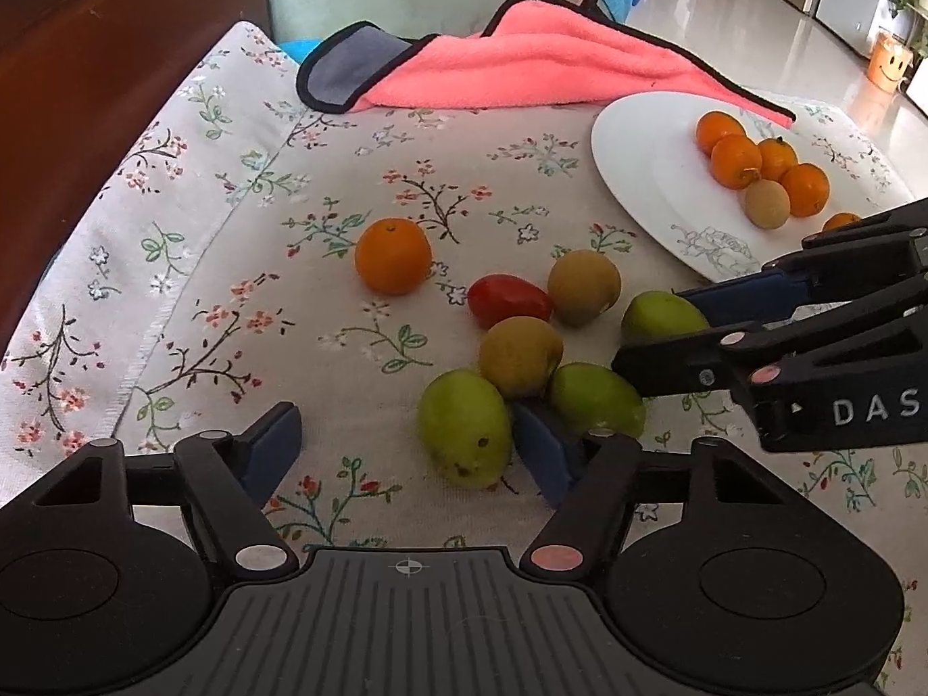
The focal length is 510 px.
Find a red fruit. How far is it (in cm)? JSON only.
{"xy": [497, 295], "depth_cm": 17.8}
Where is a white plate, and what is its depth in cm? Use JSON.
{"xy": [647, 158], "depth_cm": 25.3}
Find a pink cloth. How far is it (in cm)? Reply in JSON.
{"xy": [546, 55], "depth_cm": 29.6}
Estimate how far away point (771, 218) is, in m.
0.209
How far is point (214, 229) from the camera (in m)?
0.230
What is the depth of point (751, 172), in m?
0.225
